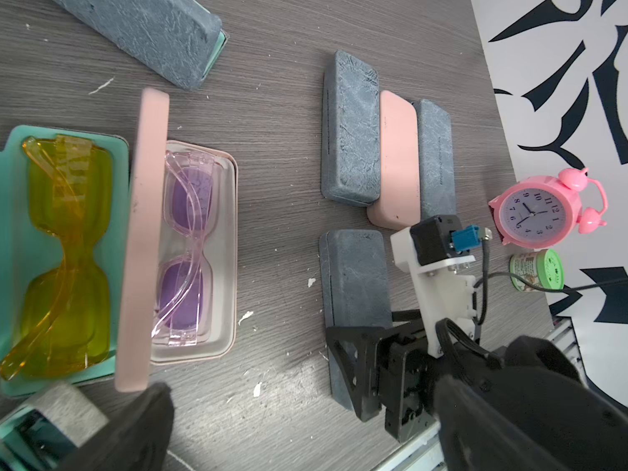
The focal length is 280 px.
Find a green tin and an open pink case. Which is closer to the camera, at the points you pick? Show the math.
Green tin: pixel (535, 269), depth ≈ 45.6 cm
Open pink case: pixel (226, 260), depth ≈ 25.1 cm
Compare the depths: 25.1 < 45.6
Closer to the camera: open pink case
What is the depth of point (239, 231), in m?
0.264
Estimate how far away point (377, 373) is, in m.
0.203
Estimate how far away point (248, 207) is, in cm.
27.2
